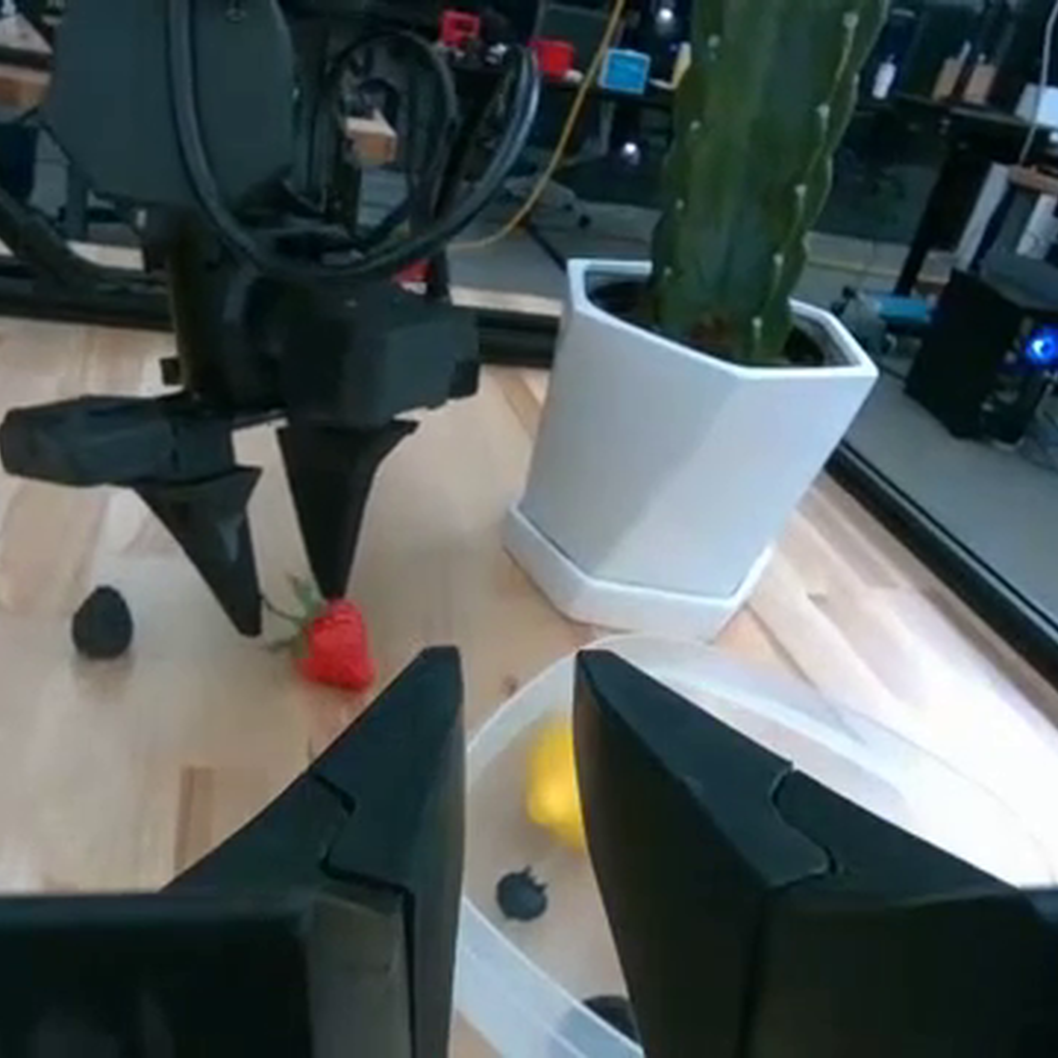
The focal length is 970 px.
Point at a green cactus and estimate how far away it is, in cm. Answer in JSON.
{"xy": [750, 148], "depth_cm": 36.3}
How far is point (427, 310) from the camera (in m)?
0.315
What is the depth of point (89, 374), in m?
0.578
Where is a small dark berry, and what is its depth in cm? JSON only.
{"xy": [104, 621], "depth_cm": 36.2}
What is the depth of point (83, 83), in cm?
24.2
